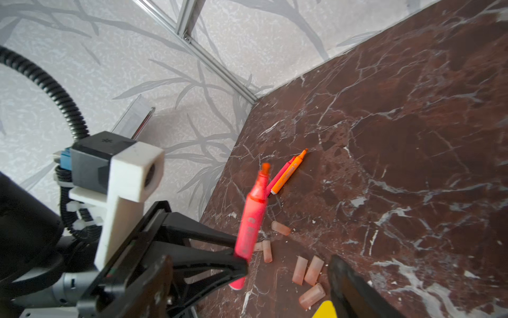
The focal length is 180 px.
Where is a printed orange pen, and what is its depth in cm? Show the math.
Location: (297, 161)
Endpoints: (272, 194), (307, 148)
Apparent size = sqrt((307 - 272)**2 + (194 - 148)**2) = 58 px
True size ~ 12.4 cm
Distance = focal length * true size / apparent size = 180 * 12.4 / 58 = 38.5 cm
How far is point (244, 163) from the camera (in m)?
0.618
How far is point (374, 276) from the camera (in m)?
0.215
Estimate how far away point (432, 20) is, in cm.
31.3
